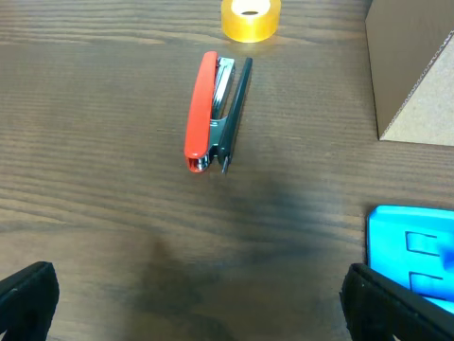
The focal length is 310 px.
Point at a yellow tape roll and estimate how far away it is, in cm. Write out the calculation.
Pixel: (250, 15)
Opposite edges: (221, 21), (278, 21)
Span in pixels = 278 - 221 = 57 px
Actual span ≈ 5.0 cm
Distance from the camera = focal length * actual span / span in pixels = 310 * 5.0 / 57 = 27.2 cm
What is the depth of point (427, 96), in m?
0.167
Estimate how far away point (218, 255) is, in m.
0.183
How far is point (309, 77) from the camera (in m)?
0.246
